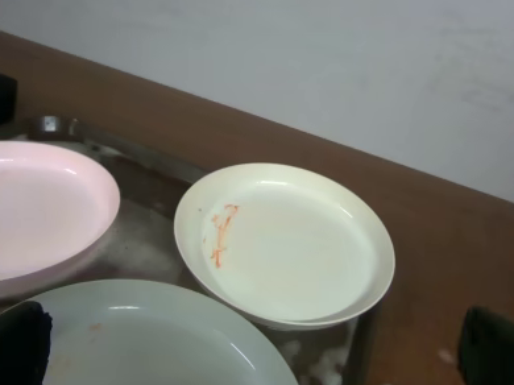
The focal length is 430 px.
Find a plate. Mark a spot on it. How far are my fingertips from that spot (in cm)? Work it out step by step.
Where the fingertips would meet: at (250, 325), depth ≈ 9.5 cm
Plate: at (284, 240), depth ≈ 39.1 cm
Ahead = object depth - fingertip depth = 39.1 - 9.5 = 29.6 cm
Right of the fingertips ≈ 3.0 cm
Down from the fingertips ≈ 3.1 cm
Distance = √(ahead² + right² + down²) = √(29.6² + 3.0² + 3.1²) = 29.9 cm
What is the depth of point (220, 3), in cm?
61.0
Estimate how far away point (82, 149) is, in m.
0.467
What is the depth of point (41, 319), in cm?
9.2
